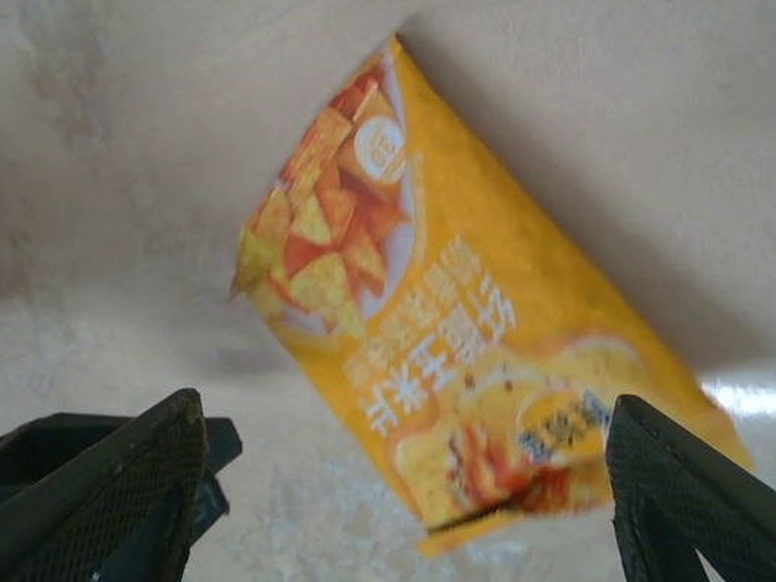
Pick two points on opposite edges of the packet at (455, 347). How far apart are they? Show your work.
Actual size ≈ 14.4 cm
Edge pixels: (289, 158), (594, 506)
Size in pixels = sqrt((594 - 289)^2 + (506 - 158)^2) = 463 px
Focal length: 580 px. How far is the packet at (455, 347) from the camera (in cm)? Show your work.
Depth = focal length * actual size / size in pixels = 580 * 14.4 / 463 = 18.0 cm
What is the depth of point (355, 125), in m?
0.181
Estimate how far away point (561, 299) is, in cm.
14.8
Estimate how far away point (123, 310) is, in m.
0.332
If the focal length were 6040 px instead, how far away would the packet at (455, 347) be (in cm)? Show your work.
Depth = focal length * actual size / size in pixels = 6040 * 14.4 / 463 = 187.9 cm
